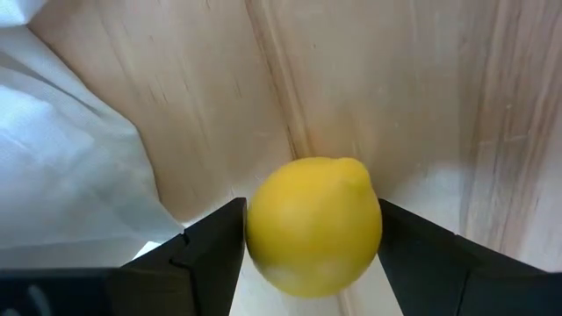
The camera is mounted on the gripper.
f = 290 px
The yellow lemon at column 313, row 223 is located 0.03 meters from the end effector's fingertips.
